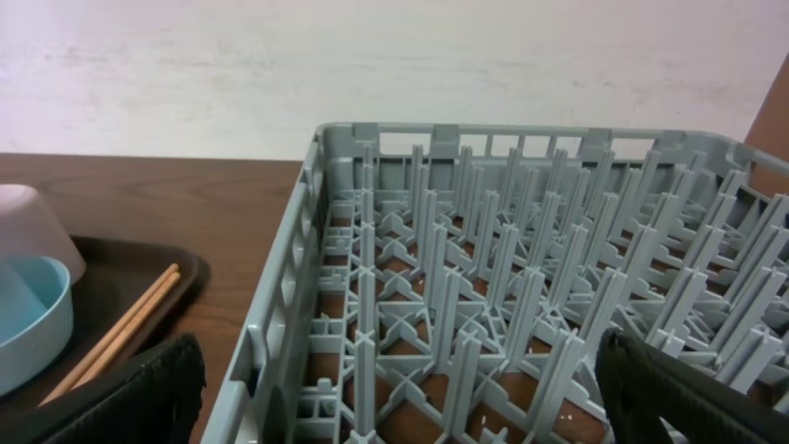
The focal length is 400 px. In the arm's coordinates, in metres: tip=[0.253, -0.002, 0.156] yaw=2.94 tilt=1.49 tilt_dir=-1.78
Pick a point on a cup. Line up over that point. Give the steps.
Cup: pixel (30, 228)
Spot straight below the gripper: below the picture
Gap right in the picture ~ -0.283 m
Gap up in the picture ~ 0.200 m
Picture right, in the arm's axes = (cos(yaw), sin(yaw)) = (cos(2.94), sin(2.94)) = (-0.980, 0.200)
Picture up, in the arm's axes = (-sin(yaw), cos(yaw)) = (-0.200, -0.980)
Move = gap right * picture right + gap up * picture up = -0.283 * (-0.980, 0.200) + 0.200 * (-0.200, -0.980) = (0.237, -0.253) m
New position = tip + move = (0.253, -0.002) + (0.237, -0.253) = (0.490, -0.255) m
Distance to move = sqrt(0.237**2 + (-0.253)**2) = 0.347 m
Lined up before moving (within 0.02 m)? 0.347 >= 0.02, so no
